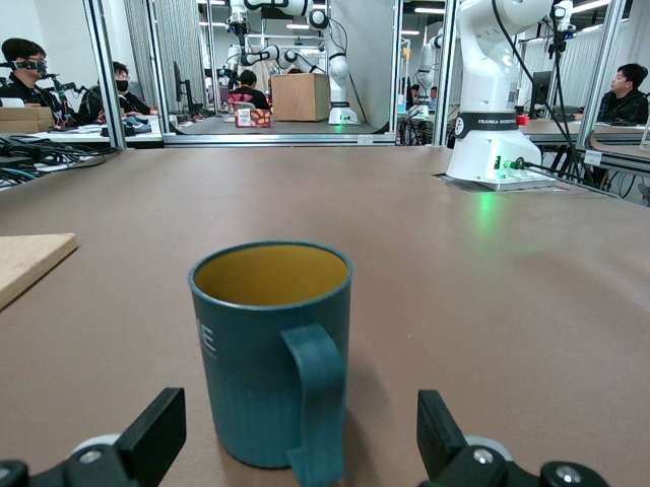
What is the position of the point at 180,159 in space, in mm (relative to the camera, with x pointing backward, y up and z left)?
(-1166, 262, 440)

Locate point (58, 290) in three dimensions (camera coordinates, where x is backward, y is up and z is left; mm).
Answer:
(-378, -42, 262)

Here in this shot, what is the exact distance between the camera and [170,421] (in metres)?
0.136

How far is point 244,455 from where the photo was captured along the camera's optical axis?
196 mm

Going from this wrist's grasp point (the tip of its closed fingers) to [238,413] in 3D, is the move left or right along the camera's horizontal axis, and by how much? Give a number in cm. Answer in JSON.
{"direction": "left", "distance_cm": 3.3}

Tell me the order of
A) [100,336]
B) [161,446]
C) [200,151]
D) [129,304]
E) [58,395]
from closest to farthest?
1. [161,446]
2. [58,395]
3. [100,336]
4. [129,304]
5. [200,151]

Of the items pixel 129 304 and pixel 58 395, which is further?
pixel 129 304

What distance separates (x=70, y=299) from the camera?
361 millimetres

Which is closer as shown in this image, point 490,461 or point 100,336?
point 490,461

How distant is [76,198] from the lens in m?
0.730

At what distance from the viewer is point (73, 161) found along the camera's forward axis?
1133mm

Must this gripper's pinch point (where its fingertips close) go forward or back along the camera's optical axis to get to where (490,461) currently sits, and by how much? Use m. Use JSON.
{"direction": "back", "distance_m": 0.064}

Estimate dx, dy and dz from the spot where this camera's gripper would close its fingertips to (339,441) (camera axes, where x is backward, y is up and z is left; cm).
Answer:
(-0.7, -2.3, -1.5)

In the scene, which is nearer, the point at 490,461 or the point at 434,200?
the point at 490,461

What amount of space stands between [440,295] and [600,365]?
0.136 meters

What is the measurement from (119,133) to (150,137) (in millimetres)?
558

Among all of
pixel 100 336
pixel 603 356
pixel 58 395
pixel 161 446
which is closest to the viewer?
pixel 161 446

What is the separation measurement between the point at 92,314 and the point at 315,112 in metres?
2.667

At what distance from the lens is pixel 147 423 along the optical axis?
4.77 inches

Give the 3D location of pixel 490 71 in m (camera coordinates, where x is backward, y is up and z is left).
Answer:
(-0.770, 0.348, -0.319)

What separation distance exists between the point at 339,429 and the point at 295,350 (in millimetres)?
45

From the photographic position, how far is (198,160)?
1.148 meters

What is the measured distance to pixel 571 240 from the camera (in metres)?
0.518

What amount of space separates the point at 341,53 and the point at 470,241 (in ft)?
7.599

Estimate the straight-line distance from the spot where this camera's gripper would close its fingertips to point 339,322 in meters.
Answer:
0.037

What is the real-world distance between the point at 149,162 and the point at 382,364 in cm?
105.8

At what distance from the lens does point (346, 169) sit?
1.020 meters
